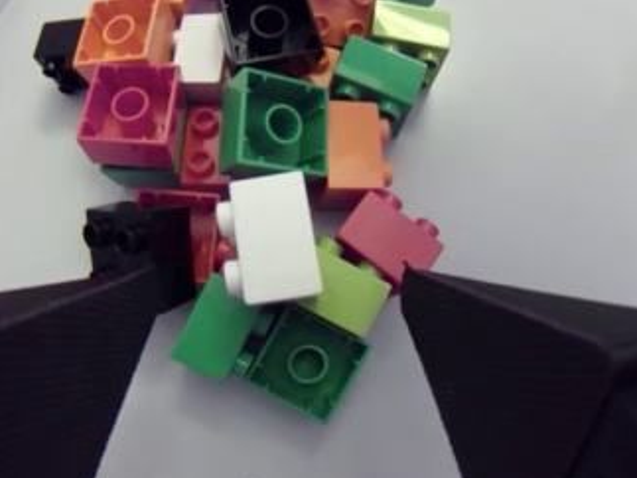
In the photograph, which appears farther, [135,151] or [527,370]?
[135,151]

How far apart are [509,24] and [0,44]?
0.277m

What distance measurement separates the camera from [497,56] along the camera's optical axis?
7.54 inches

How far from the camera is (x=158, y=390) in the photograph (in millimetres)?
162

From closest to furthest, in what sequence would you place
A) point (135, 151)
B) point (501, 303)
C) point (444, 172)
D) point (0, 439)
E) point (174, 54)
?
point (0, 439) → point (501, 303) → point (135, 151) → point (174, 54) → point (444, 172)

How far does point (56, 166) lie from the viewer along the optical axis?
17.5 cm

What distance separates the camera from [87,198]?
173 mm

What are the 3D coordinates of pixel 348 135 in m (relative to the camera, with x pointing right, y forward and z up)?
(0.010, 0.148, 0.035)

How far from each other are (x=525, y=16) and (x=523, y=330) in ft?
0.655

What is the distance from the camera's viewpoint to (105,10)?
0.468ft

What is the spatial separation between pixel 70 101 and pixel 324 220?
0.131m

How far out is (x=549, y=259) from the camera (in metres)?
0.176

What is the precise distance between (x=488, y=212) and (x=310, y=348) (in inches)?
3.64

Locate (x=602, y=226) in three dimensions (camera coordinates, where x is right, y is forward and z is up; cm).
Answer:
(13.3, 17.9, 0.0)

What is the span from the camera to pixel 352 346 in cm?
15.1

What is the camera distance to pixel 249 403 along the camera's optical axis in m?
0.163

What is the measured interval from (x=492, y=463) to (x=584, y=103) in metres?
0.188

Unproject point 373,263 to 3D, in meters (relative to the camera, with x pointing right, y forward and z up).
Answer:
(0.018, 0.142, -0.008)

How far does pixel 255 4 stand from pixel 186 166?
0.213 ft

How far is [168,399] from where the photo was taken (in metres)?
0.162

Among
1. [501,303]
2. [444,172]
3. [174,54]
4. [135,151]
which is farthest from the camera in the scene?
[444,172]

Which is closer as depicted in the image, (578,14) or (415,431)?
(415,431)

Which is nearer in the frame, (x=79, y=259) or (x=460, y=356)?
(x=460, y=356)
